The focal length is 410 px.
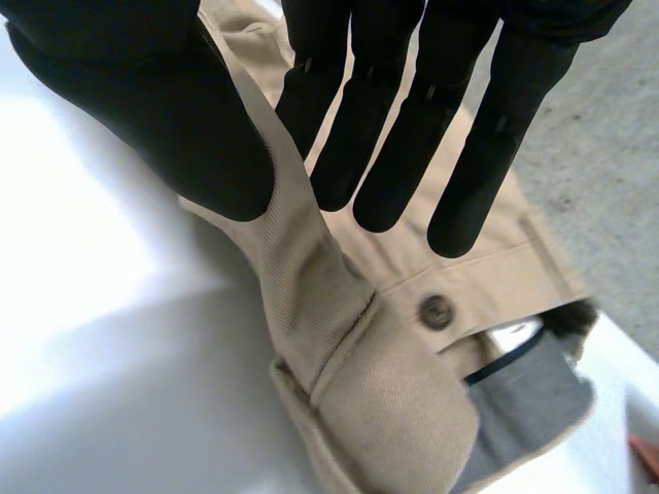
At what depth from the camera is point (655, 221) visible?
546 mm

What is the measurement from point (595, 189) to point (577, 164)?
45 millimetres

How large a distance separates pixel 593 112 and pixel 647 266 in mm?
227

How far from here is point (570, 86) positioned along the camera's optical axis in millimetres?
573

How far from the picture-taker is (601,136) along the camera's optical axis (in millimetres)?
563

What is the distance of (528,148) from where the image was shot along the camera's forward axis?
2.035 feet

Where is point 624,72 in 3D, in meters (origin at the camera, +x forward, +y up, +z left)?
(0.534, 0.228, -0.397)

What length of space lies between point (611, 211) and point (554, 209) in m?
0.072

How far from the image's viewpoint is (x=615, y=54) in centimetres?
53.6

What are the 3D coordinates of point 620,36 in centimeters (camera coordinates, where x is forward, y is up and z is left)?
(53.0, 27.3, -38.8)

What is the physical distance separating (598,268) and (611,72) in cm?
27.4

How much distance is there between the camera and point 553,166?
0.606 meters

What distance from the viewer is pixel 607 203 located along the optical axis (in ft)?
1.886

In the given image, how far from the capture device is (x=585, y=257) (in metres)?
0.603

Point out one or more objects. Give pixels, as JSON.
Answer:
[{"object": "dark button", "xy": [436, 311]}]
